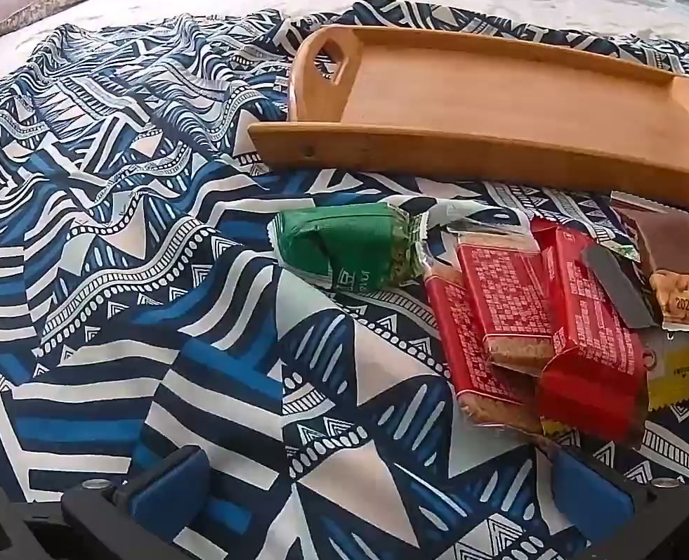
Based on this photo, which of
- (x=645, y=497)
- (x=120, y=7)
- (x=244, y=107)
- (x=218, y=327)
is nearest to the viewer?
(x=645, y=497)

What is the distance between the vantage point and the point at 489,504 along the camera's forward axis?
127mm

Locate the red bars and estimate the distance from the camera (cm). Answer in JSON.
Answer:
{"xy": [528, 320], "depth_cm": 15.8}

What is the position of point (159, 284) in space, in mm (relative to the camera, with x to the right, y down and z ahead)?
(-73, 1, 199)

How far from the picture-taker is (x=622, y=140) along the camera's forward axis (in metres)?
0.31

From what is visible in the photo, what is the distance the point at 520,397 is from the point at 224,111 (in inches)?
10.22

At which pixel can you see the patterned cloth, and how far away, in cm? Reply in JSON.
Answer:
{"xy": [71, 277], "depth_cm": 19.8}

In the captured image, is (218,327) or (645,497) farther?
(218,327)

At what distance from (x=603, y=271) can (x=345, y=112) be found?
0.707 ft

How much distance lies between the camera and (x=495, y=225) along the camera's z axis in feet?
0.72

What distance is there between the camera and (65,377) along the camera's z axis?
16.6 cm

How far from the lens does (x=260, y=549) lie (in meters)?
0.12

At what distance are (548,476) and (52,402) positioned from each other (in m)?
0.16

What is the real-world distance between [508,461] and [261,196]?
0.15 meters

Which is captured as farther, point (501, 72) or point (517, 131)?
point (501, 72)

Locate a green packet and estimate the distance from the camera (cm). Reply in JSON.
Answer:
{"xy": [352, 242], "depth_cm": 19.0}

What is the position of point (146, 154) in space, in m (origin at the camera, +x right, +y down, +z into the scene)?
(-0.120, -0.077, 0.296)

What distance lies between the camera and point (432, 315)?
0.18 m

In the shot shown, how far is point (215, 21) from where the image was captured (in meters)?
0.59

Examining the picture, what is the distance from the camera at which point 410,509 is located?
12.9 cm
